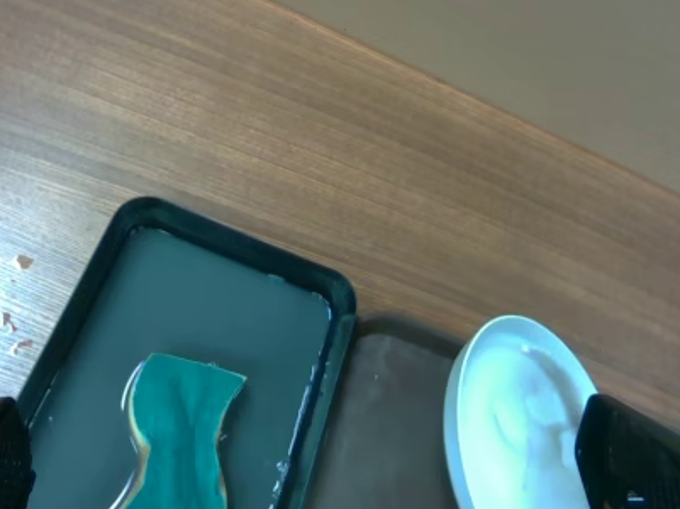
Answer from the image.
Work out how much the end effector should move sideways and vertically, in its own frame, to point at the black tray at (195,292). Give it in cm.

The gripper should go 8.2 cm left and 15.2 cm down.

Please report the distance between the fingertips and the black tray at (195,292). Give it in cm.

33.0 cm, roughly.

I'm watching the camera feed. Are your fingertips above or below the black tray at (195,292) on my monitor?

In the image, the fingertips are below the black tray at (195,292).

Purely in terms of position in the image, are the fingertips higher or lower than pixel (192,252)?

The fingertips are lower in the image.

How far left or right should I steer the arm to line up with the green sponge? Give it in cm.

Close to 8.1 cm left.

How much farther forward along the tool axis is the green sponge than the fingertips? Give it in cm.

I'd say 20.7 cm.

